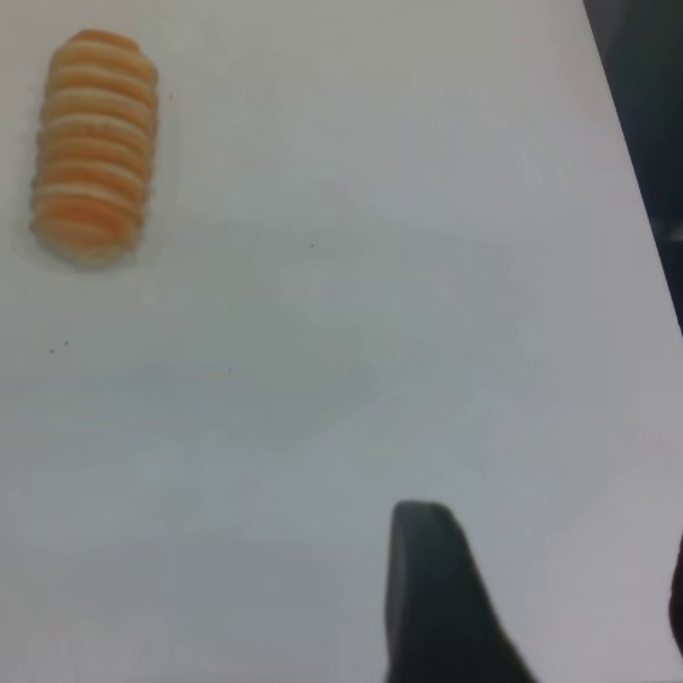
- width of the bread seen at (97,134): 63 mm
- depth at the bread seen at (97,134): 468 mm
